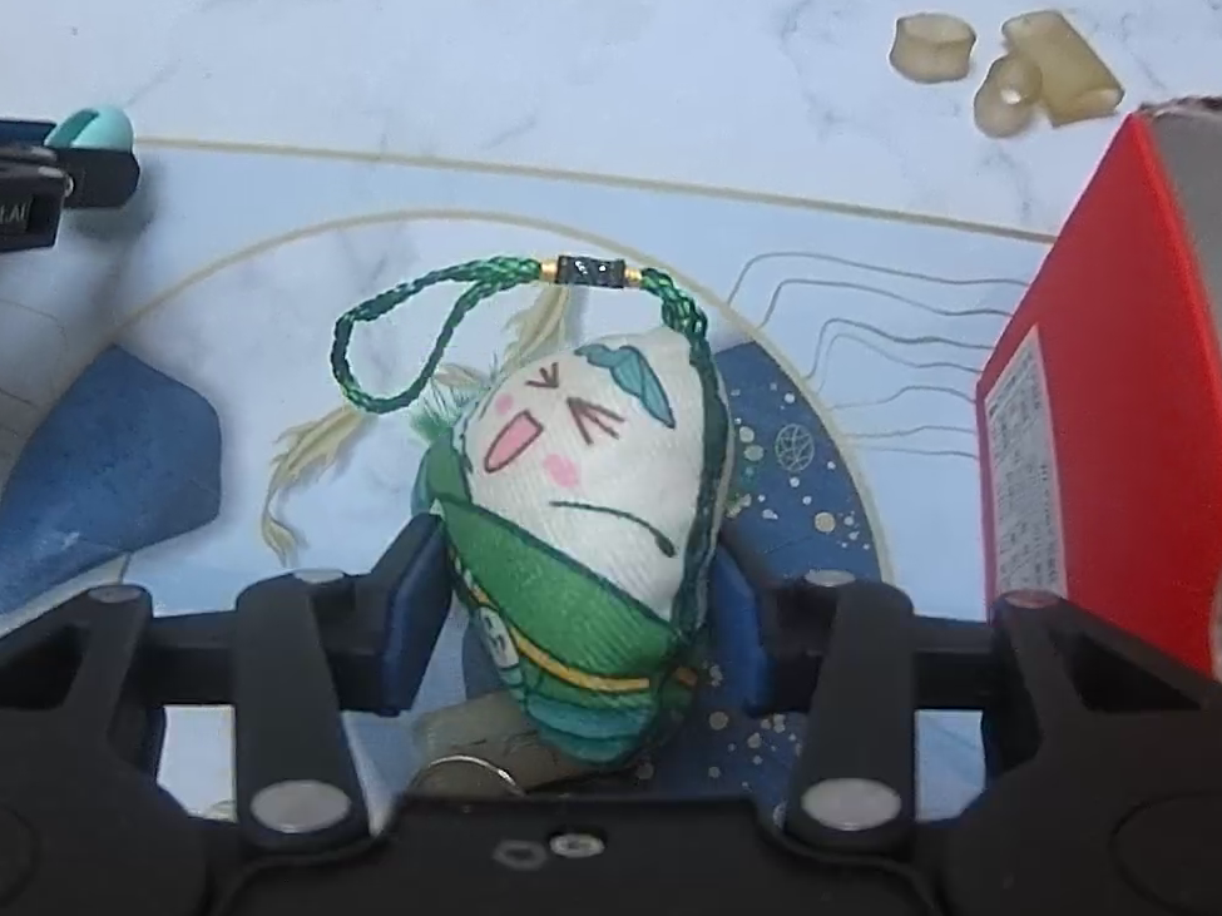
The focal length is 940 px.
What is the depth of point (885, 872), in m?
0.050
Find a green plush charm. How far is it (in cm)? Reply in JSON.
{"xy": [582, 480], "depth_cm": 12.8}
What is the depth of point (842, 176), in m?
0.298
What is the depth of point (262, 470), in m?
0.241
